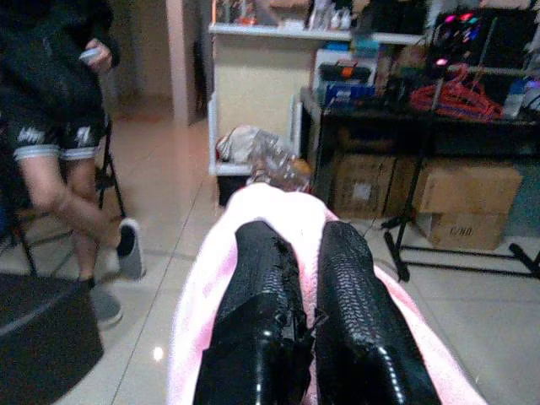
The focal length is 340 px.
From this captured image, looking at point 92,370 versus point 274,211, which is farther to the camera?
point 92,370

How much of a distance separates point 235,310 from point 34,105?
1.300 m

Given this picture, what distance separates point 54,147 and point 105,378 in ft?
2.511

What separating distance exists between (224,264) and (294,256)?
2.9 centimetres

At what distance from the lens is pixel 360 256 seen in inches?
2.87

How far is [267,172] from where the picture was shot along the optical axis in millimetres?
1673

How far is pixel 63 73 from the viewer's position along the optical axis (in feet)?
3.647

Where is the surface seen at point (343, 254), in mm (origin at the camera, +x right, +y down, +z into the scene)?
(15, 11, 73)

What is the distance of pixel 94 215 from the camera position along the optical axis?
1.233 m

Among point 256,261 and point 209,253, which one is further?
point 209,253

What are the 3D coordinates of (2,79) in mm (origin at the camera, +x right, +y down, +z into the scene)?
(-831, -371, 1055)

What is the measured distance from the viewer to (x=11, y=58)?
1033 mm

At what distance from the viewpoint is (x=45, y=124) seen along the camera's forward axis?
3.602ft

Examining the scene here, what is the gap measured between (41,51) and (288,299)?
52.80 inches

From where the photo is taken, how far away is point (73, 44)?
3.769 feet

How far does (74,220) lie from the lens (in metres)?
1.167

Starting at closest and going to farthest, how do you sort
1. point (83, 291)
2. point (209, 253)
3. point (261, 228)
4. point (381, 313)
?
point (381, 313) → point (261, 228) → point (209, 253) → point (83, 291)
